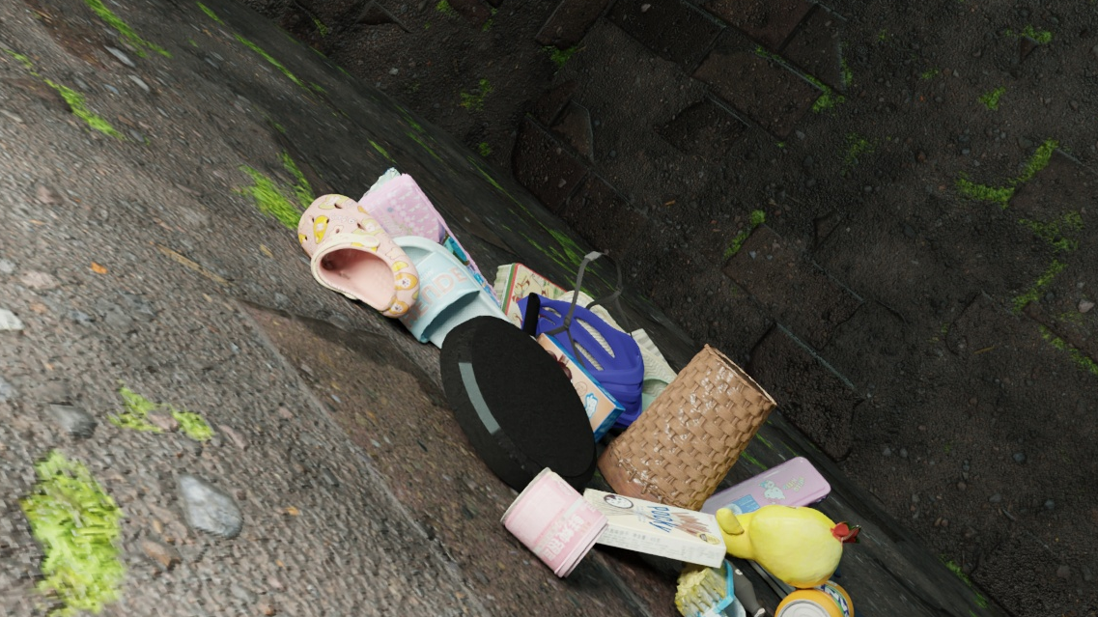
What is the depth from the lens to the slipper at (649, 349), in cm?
137.8
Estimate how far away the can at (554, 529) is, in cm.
79.1
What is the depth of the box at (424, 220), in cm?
114.9
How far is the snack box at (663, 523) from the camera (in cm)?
93.3
